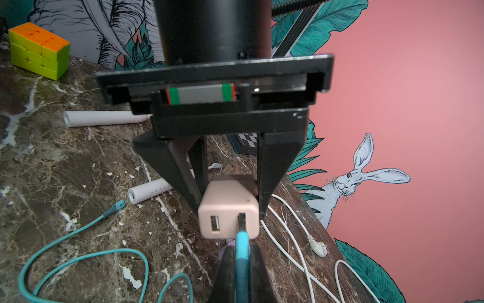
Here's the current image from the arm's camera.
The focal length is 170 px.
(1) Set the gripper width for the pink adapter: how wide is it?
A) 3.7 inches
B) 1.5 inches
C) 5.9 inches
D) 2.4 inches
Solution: B
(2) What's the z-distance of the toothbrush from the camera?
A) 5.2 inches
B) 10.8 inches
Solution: B
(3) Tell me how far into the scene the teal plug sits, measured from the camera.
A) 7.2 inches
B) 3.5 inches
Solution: B
